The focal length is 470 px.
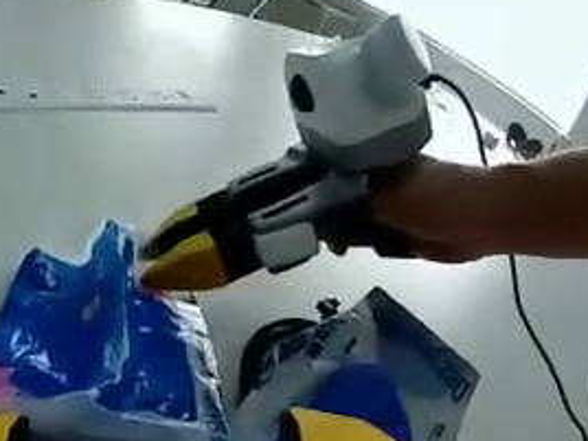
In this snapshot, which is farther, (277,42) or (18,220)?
(277,42)

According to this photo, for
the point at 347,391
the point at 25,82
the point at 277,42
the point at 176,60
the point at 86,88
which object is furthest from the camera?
the point at 277,42

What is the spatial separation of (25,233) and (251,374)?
165 mm

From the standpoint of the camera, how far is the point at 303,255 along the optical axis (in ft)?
0.83

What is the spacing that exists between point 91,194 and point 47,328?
0.484 ft

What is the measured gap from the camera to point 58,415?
0.14 metres

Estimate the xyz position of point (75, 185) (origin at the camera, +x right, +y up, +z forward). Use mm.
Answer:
(-162, 27, 318)

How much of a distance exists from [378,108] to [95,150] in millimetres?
251

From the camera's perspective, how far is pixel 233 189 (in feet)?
0.96

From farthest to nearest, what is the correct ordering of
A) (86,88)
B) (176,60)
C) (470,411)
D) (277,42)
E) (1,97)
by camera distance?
(277,42) → (176,60) → (86,88) → (1,97) → (470,411)

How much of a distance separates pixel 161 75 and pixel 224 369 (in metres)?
0.45

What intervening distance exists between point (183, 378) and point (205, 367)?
0.02 meters

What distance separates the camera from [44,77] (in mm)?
439

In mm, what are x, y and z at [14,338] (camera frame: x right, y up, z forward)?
(-124, -56, 178)

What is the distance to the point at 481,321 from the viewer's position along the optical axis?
439 millimetres

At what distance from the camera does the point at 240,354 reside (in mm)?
267

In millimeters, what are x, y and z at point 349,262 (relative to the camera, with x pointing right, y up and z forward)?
(50, -36, 407)

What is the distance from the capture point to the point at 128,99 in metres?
0.47

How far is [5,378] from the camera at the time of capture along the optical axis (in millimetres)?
155

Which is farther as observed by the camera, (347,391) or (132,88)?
(132,88)

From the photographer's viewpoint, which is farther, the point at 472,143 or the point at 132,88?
the point at 472,143

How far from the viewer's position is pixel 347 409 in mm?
237

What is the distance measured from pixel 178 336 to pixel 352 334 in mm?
112
